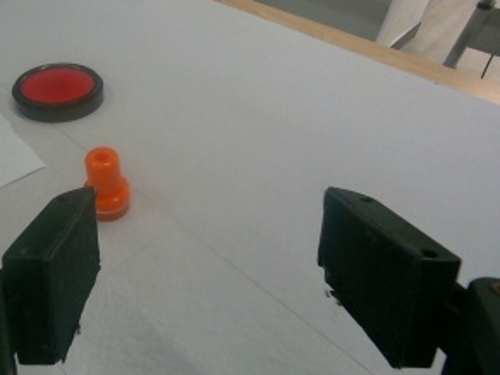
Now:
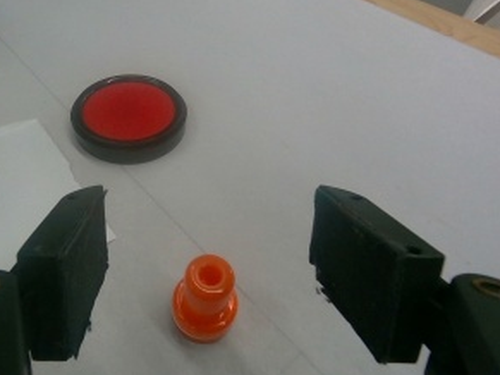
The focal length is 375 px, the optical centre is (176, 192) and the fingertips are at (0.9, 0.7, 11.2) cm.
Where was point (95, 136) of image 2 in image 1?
[30, 102]
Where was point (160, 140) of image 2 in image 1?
[82, 102]
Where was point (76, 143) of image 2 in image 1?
[16, 111]
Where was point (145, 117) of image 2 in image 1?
[69, 88]
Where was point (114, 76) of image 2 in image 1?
[46, 64]
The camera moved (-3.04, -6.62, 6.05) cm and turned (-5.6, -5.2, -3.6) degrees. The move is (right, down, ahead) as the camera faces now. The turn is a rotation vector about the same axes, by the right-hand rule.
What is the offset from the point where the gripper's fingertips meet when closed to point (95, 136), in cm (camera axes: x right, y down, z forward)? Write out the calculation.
In image 1: (30, 102)
Lens distortion: small
With the camera's turn undone = (30, 102) rotated by (5.6, 5.2, 3.6) degrees = (71, 58)
Disparity in y = 58 - 136 = -78 px
Pixels from centre = 58 - 192 = -134 px
Depth = (focal length * move down - pixels from centre * move ahead) / disparity = (375 * (-6.62) - (-134) * 6.05) / (-78) = (-2482.5 - (-810.7)) / (-78) = -1671.8 / (-78) = 21.4 cm
Right of the camera = (x - centre x) * depth / focal length = (95 - 176) * 21.4 / 375 = -4.6 cm
Down from the camera = (y - centre y) * depth / focal length = (136 - 192) * 21.4 / 375 = -3.2 cm
Offset = (right, down, depth) - fingertips = (-4.6, -3.2, 21.4) - (0.9, 0.7, 11.2) = (-5.5, -3.9, 10.2) cm
Between the fingers? no
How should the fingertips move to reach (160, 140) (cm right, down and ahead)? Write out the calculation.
In image 1: (82, 102)
Lens distortion: small
With the camera's turn undone = (82, 102) rotated by (5.6, 5.2, 3.6) degrees = (122, 59)
Disparity in y = 59 - 140 = -81 px
Pixels from centre = 59 - 192 = -133 px
Depth = (focal length * move down - pixels from centre * move ahead) / disparity = (375 * (-6.62) - (-133) * 6.05) / (-81) = (-2482.5 - (-804.65)) / (-81) = -1677.85 / (-81) = 20.7 cm
Right of the camera = (x - centre x) * depth / focal length = (160 - 176) * 20.7 / 375 = -0.9 cm
Down from the camera = (y - centre y) * depth / focal length = (140 - 192) * 20.7 / 375 = -2.9 cm
Offset = (right, down, depth) - fingertips = (-0.9, -2.9, 20.7) - (0.9, 0.7, 11.2) = (-1.8, -3.6, 9.5) cm
Between the fingers? no
